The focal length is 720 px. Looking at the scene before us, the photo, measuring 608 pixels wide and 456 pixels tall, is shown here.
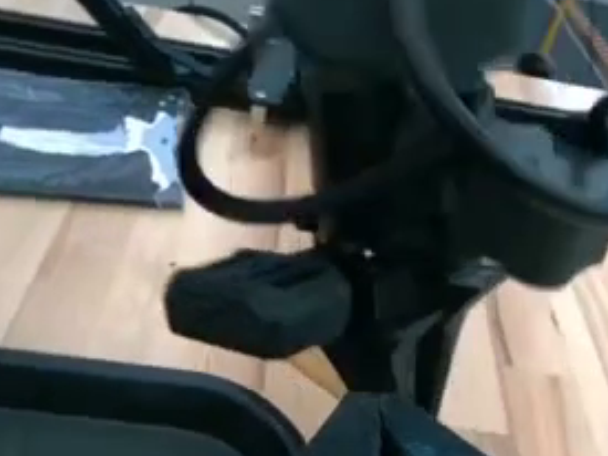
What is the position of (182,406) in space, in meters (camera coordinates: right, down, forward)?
(-0.058, 0.085, 0.339)

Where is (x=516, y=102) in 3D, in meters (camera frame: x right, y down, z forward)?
(0.197, -0.115, 0.681)

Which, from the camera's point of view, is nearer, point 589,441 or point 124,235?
point 589,441

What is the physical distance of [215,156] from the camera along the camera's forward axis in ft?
1.790

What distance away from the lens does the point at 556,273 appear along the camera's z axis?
218 millimetres

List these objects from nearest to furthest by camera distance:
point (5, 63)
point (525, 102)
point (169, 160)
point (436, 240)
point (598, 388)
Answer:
point (436, 240) < point (598, 388) < point (169, 160) < point (5, 63) < point (525, 102)

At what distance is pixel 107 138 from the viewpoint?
53.0cm

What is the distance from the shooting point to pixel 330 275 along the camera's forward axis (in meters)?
0.219

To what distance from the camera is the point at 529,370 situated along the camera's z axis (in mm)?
417

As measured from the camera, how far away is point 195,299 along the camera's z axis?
211mm

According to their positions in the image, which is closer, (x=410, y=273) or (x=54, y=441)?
(x=410, y=273)

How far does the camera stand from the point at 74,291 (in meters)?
0.407

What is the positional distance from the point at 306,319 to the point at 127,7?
0.444 metres

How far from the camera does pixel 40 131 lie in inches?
20.62

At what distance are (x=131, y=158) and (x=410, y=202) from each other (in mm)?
324

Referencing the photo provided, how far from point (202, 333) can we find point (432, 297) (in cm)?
8.4

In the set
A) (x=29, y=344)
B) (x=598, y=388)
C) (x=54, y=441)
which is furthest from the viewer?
(x=598, y=388)

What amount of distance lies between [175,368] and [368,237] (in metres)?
0.151

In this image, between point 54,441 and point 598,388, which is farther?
point 598,388

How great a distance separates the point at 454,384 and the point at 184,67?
351 mm

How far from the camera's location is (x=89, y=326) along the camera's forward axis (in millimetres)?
388

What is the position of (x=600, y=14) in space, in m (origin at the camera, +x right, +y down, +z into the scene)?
(1.505, -1.075, 3.745)

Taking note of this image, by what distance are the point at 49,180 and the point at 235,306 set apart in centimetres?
32.1
